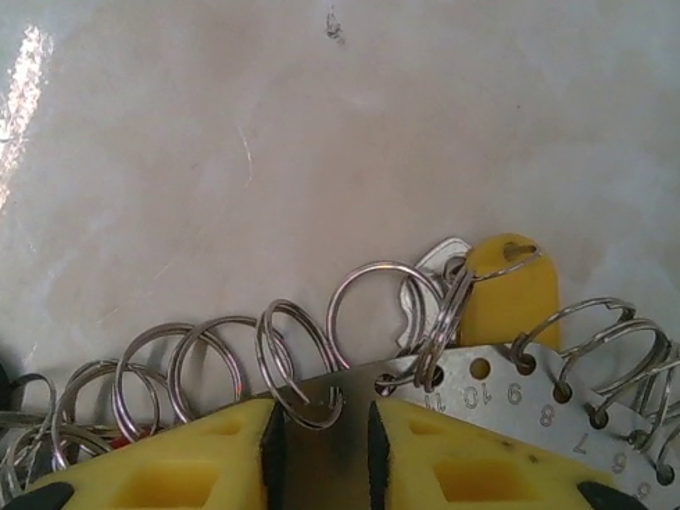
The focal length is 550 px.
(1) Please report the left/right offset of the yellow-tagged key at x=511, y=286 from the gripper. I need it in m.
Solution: 0.037 m to the right.
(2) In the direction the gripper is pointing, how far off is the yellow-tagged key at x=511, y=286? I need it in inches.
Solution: 1.0 in.
